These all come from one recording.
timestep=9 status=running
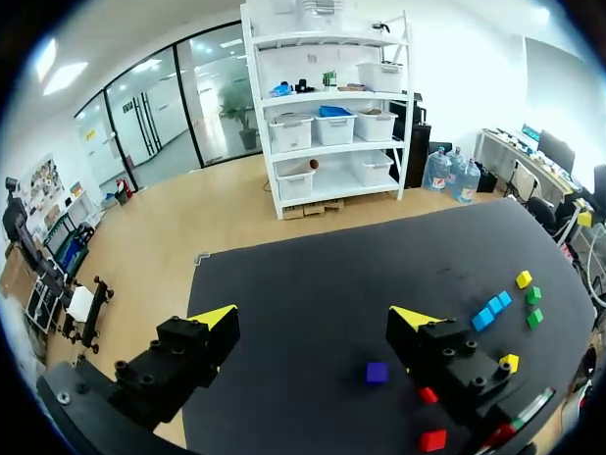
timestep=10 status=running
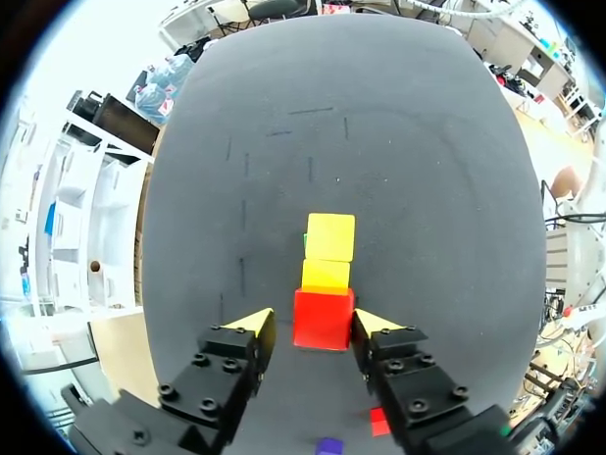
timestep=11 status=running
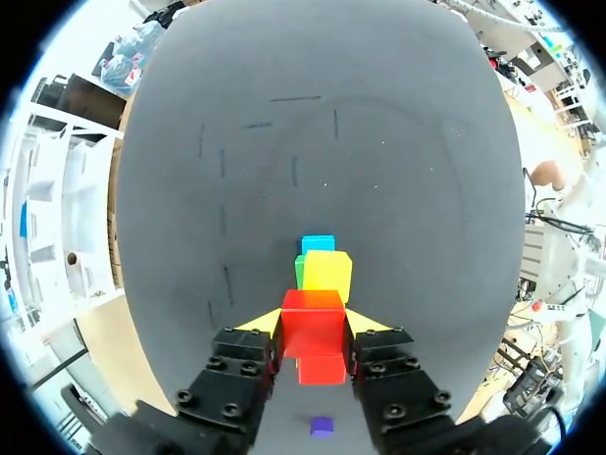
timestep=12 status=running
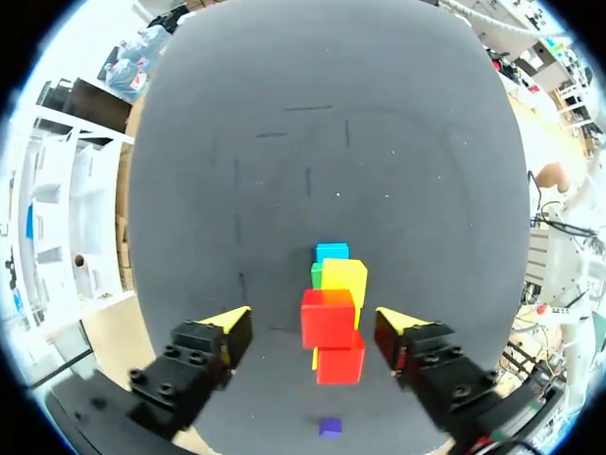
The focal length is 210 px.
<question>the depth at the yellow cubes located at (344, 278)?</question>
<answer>0.14 m</answer>
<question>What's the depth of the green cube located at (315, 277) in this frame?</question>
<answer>0.17 m</answer>
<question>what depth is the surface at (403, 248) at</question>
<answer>0.22 m</answer>
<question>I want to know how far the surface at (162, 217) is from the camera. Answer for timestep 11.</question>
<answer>0.23 m</answer>
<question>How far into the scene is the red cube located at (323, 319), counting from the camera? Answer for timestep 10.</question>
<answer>0.10 m</answer>
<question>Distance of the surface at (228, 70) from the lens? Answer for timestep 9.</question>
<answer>2.05 m</answer>
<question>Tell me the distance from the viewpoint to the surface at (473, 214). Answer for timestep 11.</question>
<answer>0.20 m</answer>
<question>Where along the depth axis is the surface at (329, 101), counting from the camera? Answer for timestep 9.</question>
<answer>1.55 m</answer>
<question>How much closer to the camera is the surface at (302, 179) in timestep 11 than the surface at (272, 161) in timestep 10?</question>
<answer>0.04 m</answer>
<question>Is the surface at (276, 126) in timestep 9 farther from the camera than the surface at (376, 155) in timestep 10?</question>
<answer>Yes</answer>
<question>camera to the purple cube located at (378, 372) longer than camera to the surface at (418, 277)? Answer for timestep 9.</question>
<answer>No</answer>
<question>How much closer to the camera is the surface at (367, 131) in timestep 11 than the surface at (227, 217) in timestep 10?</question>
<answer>0.04 m</answer>
